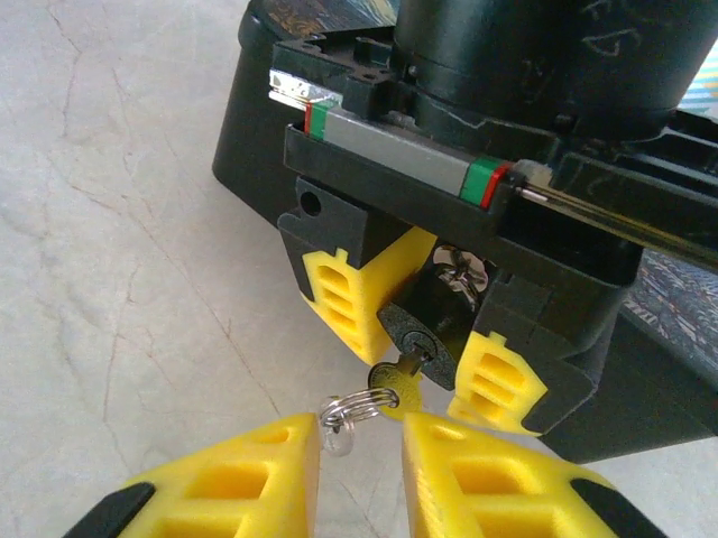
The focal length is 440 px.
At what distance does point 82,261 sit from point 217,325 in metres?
0.06

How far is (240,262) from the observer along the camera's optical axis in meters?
0.20

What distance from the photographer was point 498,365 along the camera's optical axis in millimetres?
98

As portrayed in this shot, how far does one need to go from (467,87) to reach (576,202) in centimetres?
2.6

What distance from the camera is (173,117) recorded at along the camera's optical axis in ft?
0.73

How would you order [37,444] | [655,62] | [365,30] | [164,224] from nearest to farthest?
[655,62], [365,30], [37,444], [164,224]

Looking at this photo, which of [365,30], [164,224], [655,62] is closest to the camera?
[655,62]

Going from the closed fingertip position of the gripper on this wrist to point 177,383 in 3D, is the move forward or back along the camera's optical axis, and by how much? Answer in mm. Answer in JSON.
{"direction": "forward", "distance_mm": 66}

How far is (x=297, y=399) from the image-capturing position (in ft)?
0.57

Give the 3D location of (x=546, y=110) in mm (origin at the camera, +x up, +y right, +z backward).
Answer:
(26, 31, -70)

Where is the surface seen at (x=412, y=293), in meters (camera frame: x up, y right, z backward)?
(-0.006, 0.016, -0.120)

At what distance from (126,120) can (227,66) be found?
7.8 centimetres

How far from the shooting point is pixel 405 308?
4.57 inches

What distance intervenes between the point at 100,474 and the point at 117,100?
0.558 feet

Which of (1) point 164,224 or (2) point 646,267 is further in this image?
(1) point 164,224

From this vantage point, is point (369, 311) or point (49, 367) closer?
point (369, 311)

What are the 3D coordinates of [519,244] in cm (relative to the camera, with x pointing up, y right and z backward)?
(0.4, 2.8, -7.4)

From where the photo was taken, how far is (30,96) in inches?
7.63

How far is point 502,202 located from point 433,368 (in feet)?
0.20

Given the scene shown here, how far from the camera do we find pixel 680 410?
15.5 centimetres

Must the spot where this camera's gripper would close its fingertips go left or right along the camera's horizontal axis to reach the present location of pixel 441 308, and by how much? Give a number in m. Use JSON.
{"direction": "right", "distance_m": 0.022}

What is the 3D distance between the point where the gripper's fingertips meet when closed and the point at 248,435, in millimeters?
25

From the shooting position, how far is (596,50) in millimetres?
65

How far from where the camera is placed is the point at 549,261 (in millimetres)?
73

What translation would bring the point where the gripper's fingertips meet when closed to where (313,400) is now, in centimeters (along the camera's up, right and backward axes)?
(-1.7, -1.8, -8.4)

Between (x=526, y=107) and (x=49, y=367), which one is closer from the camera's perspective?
(x=526, y=107)
